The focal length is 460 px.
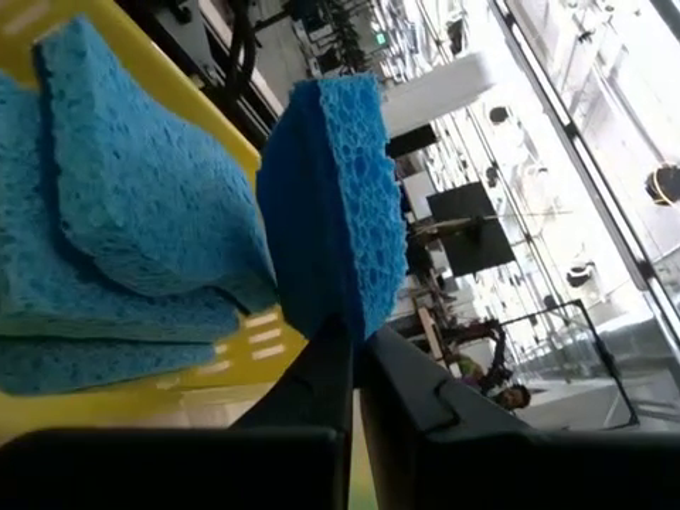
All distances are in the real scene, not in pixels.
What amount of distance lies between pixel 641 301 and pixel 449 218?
1821 millimetres

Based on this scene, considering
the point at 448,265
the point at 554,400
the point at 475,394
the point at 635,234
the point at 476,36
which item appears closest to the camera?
the point at 475,394

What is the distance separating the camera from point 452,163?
450.5cm

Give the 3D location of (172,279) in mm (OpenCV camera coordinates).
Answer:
(-41, 6, 112)

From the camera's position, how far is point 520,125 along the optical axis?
13.745 ft

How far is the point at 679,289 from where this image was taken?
11.776 ft

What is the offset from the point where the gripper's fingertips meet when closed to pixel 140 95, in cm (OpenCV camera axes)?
(-6.0, -6.4, 1.6)

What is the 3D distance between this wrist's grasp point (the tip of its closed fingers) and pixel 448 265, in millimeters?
3120

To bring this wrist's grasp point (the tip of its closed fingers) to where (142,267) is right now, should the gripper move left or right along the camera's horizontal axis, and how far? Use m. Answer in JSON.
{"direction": "left", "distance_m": 0.049}

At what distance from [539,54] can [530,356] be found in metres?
2.653

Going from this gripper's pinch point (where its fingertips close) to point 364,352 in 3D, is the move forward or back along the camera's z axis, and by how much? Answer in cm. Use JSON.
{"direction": "back", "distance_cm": 2.1}

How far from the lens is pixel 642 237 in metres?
3.740

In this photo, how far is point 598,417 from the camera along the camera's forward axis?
3.862m

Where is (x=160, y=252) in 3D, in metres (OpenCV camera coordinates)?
(-0.042, -0.001, 0.106)

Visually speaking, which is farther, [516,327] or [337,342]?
[516,327]

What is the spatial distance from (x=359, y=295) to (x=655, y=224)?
434.8cm

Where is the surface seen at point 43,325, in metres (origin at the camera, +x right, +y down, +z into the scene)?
(-0.059, 0.014, 0.088)

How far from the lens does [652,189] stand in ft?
11.846

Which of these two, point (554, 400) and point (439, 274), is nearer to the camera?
point (439, 274)

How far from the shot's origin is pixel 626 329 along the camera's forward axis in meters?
3.808

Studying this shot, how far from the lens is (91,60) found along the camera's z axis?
0.104 metres

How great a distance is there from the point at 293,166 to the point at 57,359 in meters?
0.067

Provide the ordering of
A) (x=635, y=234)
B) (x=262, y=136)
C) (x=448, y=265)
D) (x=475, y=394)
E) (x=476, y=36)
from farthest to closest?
1. (x=476, y=36)
2. (x=635, y=234)
3. (x=448, y=265)
4. (x=262, y=136)
5. (x=475, y=394)

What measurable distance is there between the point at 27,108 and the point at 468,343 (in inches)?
136.57

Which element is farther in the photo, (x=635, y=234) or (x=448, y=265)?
(x=635, y=234)

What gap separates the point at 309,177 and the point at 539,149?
4.443m

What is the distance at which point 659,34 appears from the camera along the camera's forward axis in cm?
318.1
